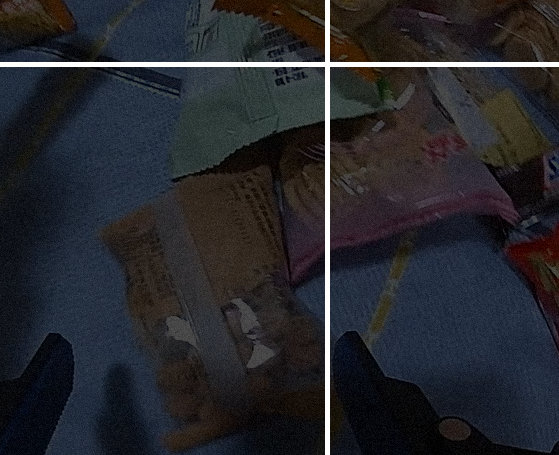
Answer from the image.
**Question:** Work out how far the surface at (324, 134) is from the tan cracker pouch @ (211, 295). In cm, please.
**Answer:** approx. 6.4 centimetres

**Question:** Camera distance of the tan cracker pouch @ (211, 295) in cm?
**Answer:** approx. 12.7 centimetres

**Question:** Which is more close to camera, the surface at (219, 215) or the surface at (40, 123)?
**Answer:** the surface at (219, 215)

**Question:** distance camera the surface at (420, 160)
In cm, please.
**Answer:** approx. 13.8 centimetres

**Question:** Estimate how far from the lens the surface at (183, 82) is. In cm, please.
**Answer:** approx. 15.7 centimetres

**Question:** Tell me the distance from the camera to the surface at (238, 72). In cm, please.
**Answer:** approx. 14.6 centimetres

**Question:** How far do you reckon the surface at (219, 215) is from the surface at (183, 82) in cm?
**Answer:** approx. 5.4 centimetres

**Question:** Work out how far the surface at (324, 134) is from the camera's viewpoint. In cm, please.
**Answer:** approx. 14.7 centimetres

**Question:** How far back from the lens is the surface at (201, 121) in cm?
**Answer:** approx. 15.2 centimetres

